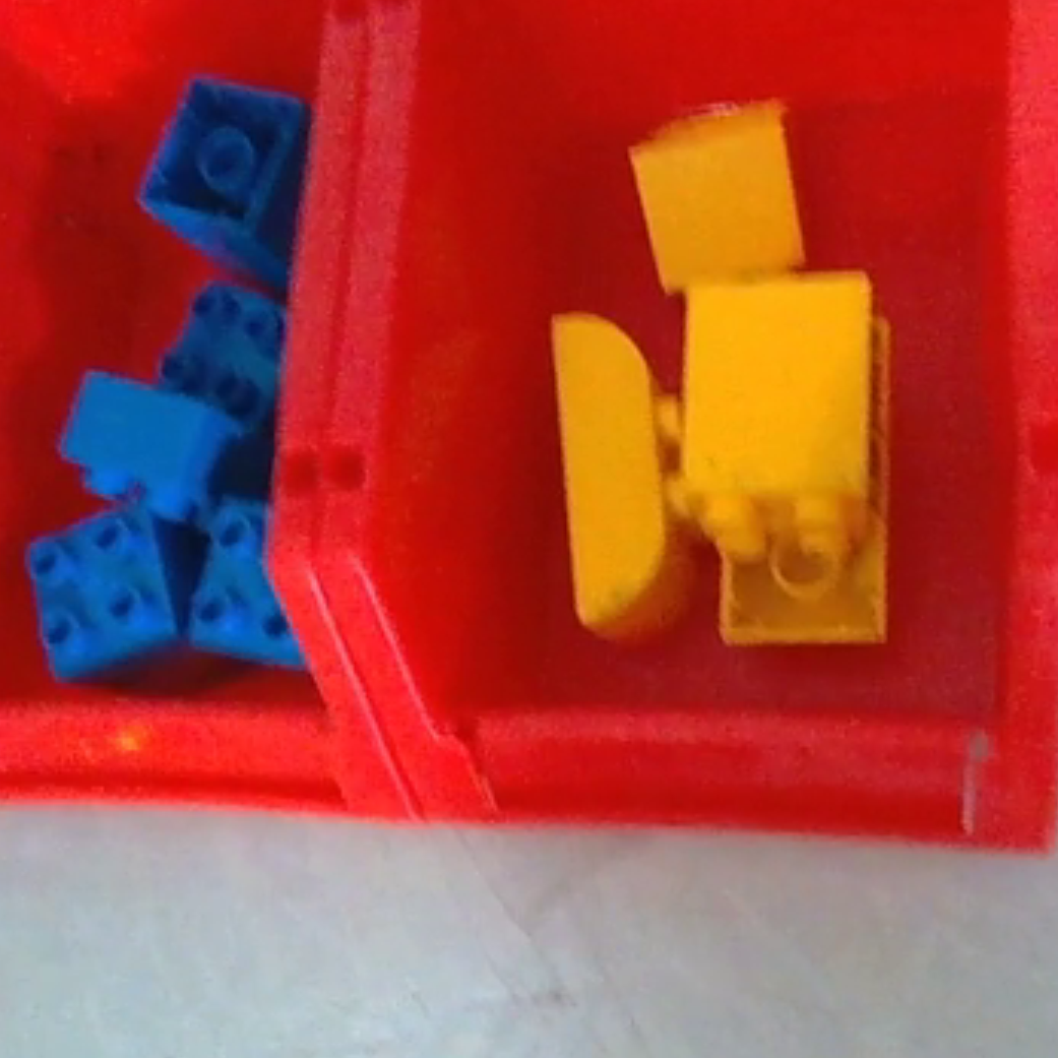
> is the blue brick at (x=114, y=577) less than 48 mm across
Yes.
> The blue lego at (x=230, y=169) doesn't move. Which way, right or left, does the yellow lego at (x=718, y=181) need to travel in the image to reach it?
Left.
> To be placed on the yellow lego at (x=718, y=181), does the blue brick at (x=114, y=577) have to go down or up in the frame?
Up.
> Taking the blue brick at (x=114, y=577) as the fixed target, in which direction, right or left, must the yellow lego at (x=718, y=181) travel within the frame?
Left.
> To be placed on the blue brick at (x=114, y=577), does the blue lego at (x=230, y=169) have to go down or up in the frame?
Down.
